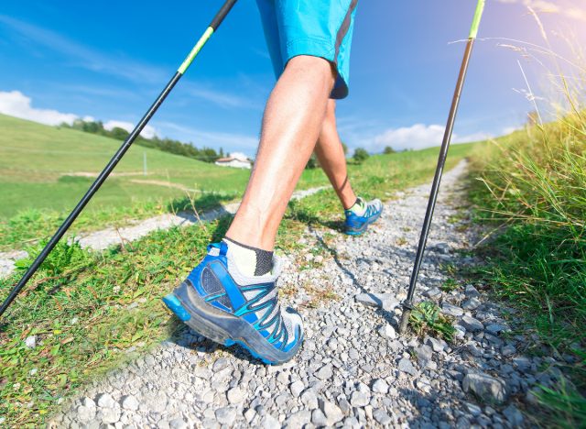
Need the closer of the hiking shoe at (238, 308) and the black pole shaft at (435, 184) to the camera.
The hiking shoe.
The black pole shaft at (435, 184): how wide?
13 millimetres.
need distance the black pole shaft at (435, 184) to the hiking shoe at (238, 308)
540 millimetres.
